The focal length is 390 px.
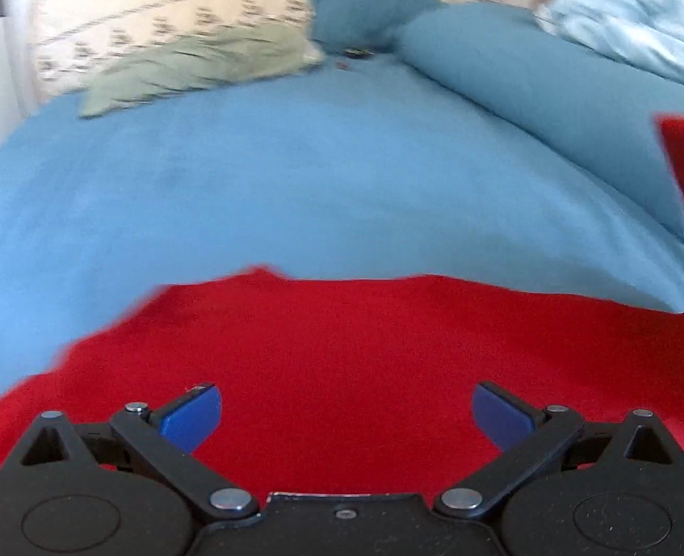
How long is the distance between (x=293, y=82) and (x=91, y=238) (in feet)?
2.019

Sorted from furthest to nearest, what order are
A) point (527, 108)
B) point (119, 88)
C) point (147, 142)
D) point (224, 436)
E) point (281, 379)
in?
point (119, 88) > point (147, 142) > point (527, 108) > point (281, 379) > point (224, 436)

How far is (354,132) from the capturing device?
21.66 inches

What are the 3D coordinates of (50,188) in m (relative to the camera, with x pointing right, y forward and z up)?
(-0.474, 0.489, 0.152)

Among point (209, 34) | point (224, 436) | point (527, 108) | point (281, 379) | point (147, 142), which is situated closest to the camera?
point (224, 436)

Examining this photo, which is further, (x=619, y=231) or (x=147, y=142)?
(x=147, y=142)

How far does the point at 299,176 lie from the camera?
0.447 meters

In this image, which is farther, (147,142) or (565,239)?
(147,142)

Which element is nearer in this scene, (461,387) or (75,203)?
(461,387)

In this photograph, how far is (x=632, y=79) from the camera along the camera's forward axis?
1.183ft

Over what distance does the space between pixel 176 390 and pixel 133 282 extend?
0.140 m

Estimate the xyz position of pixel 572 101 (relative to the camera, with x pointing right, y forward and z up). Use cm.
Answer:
(31.6, 42.8, 25.0)

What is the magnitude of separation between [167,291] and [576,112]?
0.535 meters

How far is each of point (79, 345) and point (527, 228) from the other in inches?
16.34

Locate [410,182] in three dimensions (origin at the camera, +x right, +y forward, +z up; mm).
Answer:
(77, 428, 109)

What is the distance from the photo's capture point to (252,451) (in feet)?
0.636

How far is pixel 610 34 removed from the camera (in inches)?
15.68

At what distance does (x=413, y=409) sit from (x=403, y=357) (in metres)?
0.038

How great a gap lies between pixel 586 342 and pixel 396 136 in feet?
1.308

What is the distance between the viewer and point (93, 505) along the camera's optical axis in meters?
0.048

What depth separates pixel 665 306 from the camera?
26.8cm

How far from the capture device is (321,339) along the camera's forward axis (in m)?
0.255

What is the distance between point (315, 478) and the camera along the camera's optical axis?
182 mm
